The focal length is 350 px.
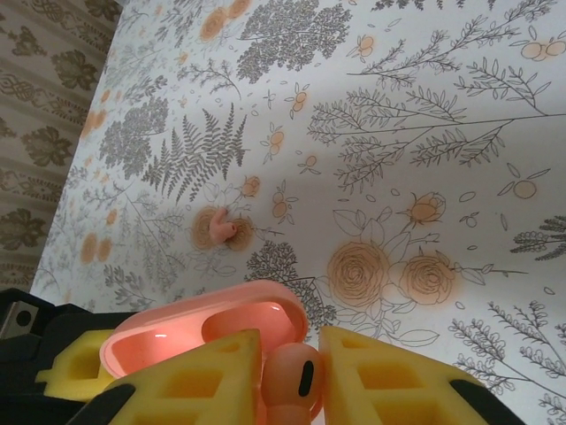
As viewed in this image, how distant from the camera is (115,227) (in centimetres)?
39.8

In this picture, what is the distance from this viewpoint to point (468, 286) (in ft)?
0.566

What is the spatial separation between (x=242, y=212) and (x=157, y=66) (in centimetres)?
27.7

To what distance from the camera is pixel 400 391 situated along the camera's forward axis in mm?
60

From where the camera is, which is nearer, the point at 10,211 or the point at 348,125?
the point at 348,125

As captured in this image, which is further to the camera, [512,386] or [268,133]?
[268,133]

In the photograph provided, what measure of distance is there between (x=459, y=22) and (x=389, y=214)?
0.127 meters

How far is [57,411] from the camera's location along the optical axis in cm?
11.8

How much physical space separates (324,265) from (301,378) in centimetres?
14.5

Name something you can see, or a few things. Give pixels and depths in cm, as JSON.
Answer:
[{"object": "tiny coral-pink plastic earbud", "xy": [286, 379], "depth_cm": 8.1}]

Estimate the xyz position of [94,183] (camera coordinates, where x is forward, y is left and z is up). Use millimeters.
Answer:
(464, 259, 39)

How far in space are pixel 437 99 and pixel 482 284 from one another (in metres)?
0.110

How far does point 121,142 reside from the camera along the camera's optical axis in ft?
1.462

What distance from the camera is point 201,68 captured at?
1.234 ft

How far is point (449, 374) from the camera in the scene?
0.213ft

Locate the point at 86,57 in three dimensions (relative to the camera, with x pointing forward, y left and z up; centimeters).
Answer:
(60.4, 35.3, 27.4)

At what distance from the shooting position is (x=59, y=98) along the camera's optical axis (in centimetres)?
57.8

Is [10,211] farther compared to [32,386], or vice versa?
[10,211]
